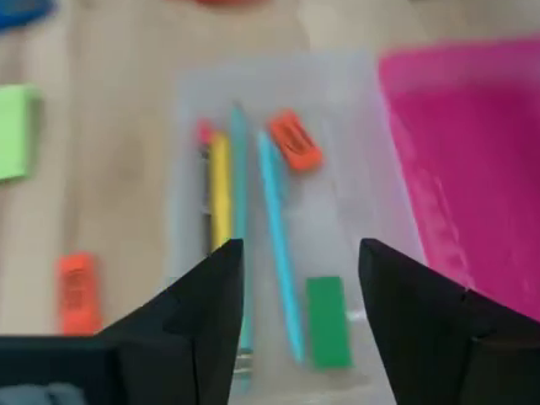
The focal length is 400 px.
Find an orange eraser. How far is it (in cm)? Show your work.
Location: (300, 150)
Edges: (280, 151), (307, 133)
Size in the image = √((307 - 280)² + (151 - 133)²) = 32 px
True size ≈ 2.2 cm
Distance = focal length × true size / size in the image = 400 × 2.2 / 32 = 27.5 cm
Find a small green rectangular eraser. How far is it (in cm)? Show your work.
Location: (330, 347)
Edges: (322, 277), (332, 367)
Size in the image = √((332 - 322)² + (367 - 277)²) = 91 px
True size ≈ 4.7 cm
Distance = focal length × true size / size in the image = 400 × 4.7 / 91 = 20.7 cm
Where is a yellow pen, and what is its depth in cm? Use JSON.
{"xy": [220, 145], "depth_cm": 27.1}
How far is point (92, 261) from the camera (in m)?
0.251
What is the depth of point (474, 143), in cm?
27.2
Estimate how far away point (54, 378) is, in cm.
3.5
